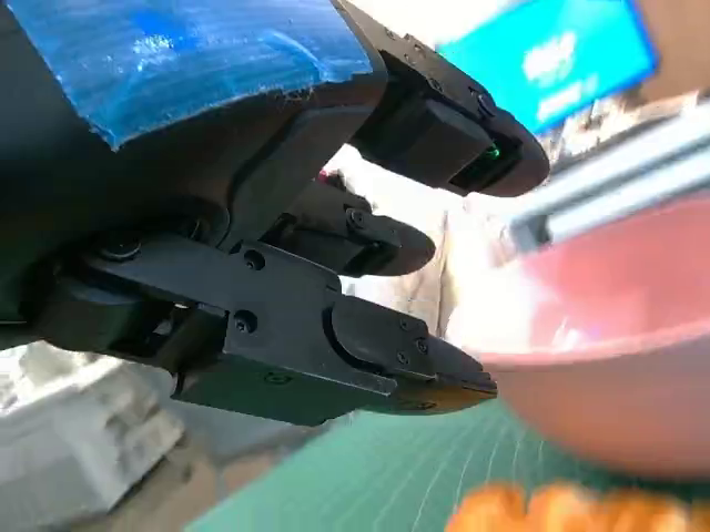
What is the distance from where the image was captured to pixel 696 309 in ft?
1.018

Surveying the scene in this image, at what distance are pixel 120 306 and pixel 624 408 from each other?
7.44 inches

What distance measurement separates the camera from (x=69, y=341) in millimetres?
67

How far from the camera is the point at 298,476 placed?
0.371 meters

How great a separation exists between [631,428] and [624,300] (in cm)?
19.0

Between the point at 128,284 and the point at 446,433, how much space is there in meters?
0.306

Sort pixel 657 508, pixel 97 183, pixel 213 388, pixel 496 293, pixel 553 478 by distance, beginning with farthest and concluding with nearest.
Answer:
pixel 496 293 > pixel 553 478 > pixel 657 508 > pixel 213 388 > pixel 97 183

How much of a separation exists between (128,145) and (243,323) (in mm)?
31

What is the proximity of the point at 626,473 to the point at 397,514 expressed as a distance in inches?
5.07

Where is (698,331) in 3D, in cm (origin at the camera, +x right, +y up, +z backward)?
(12.1, -2.2, -15.1)

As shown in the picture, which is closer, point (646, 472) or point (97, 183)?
point (97, 183)

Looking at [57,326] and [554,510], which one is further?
[554,510]

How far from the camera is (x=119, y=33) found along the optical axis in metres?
0.051

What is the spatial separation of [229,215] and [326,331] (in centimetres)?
2.7

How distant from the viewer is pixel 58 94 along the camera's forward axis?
49 mm

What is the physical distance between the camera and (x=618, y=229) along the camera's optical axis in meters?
0.341

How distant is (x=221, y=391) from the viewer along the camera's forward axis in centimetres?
7.7

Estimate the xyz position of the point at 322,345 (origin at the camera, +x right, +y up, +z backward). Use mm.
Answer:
(-6, -14, -79)

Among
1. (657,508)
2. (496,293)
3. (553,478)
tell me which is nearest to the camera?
(657,508)

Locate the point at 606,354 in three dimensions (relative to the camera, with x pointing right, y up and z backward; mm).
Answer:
(96, -33, -165)

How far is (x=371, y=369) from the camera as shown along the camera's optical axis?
0.085m

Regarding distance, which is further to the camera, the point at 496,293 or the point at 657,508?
the point at 496,293

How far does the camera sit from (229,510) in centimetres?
37.3
